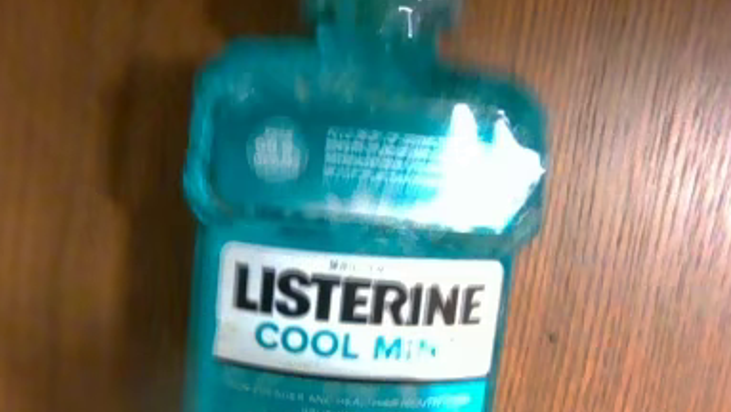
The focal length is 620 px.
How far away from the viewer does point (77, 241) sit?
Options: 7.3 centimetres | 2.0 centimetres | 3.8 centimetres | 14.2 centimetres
14.2 centimetres
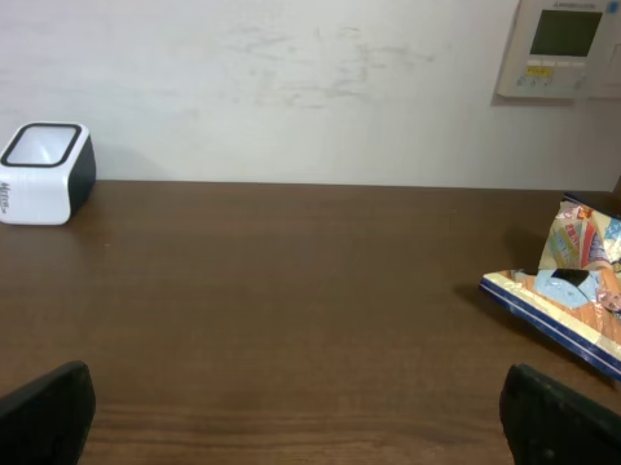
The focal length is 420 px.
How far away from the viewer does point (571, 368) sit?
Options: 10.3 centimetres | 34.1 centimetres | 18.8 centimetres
34.1 centimetres
